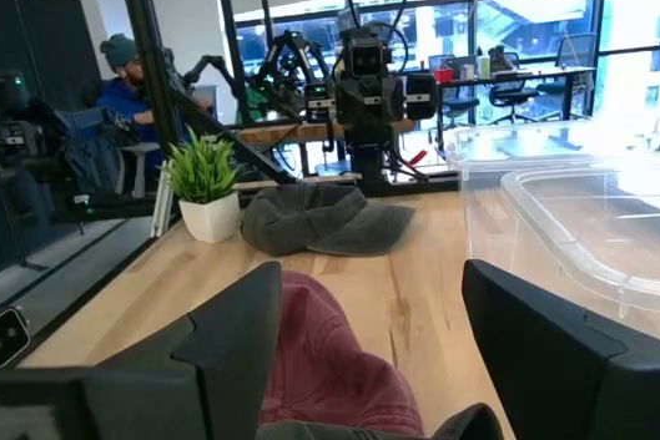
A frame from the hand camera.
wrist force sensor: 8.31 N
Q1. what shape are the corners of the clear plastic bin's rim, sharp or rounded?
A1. rounded

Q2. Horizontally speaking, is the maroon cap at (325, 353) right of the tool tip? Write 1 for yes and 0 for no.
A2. 0

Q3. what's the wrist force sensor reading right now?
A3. 8.31 N

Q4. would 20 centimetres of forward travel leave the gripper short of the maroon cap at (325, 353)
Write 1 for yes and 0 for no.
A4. 0

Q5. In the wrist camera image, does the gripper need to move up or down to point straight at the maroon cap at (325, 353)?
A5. To aim directly at the maroon cap at (325, 353), the end effector must shift, in its own camera frame, down.

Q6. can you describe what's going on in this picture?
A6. a gripper is hovering over a wooden table with some caps on it, a small potted plant and a clear plastic bin. behind the table there's robot equipment on a black frame, and someone in a beanie is sitting off to the left. big windows and office desks fill the background.

